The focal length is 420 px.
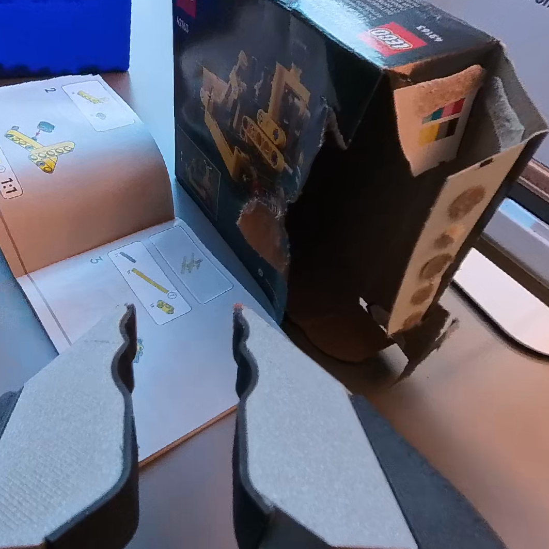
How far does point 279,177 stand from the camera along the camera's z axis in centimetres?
19.1

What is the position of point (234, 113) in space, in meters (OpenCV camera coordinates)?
(-0.022, -0.071, 0.208)

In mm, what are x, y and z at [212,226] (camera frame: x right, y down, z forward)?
(-42, -27, 264)

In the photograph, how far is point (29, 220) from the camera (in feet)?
0.65

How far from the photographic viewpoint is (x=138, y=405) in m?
0.17

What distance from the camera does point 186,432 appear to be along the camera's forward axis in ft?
0.55

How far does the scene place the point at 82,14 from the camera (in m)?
0.33

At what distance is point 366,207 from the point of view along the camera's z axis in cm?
18.7

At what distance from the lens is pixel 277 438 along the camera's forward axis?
0.261 feet

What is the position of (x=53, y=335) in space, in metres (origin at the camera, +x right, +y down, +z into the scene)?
(-0.106, 0.029, 0.180)

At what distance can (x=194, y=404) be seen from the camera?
176 millimetres

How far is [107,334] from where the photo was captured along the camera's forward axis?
4.18 inches
